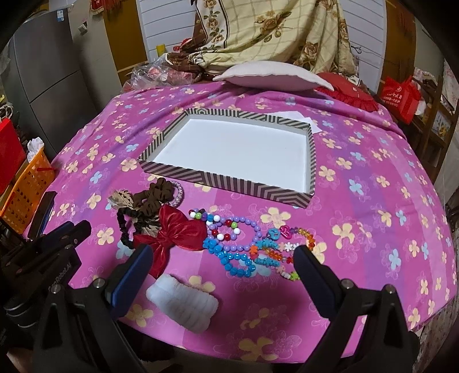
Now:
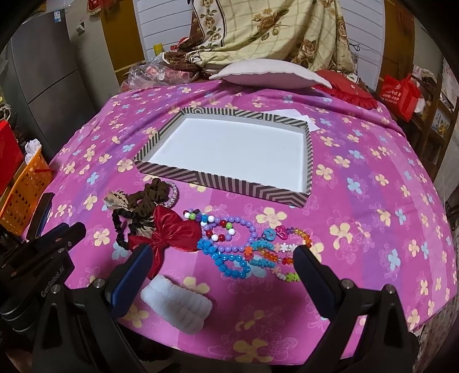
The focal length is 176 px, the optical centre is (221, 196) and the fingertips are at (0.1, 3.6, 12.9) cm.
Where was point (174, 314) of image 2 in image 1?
[180, 313]
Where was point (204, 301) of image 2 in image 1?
[210, 300]
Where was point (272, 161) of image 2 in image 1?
[276, 163]
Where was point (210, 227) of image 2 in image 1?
[215, 226]
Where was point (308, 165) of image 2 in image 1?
[311, 167]
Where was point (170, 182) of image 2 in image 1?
[175, 182]
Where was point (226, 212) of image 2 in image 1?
[230, 211]
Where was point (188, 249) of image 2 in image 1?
[194, 248]
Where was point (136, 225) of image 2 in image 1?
[142, 224]
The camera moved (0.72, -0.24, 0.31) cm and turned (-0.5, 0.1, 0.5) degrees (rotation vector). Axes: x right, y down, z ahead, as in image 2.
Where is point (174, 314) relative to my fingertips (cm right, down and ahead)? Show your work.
In image 1: (180, 313)
Lens distortion: too large to triangulate
Estimated depth ≈ 15.0 cm
Right of the camera ≈ -4.9 cm
Down from the camera ≈ 12.5 cm
From the fingertips = (right, down, depth) - fingertips = (-4.9, 12.5, 15.0) - (0.1, 3.6, 12.9) = (-5.0, 8.9, 2.1) cm
Between the fingers? no
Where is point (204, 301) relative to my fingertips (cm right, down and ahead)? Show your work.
In image 1: (210, 300)
Lens distortion: too large to triangulate
Estimated depth ≈ 16.6 cm
Right of the camera ≈ -1.9 cm
Down from the camera ≈ 11.5 cm
From the fingertips = (right, down, depth) - fingertips = (-1.9, 11.5, 16.6) - (0.1, 3.6, 12.9) = (-2.0, 7.9, 3.7) cm
Between the fingers? no
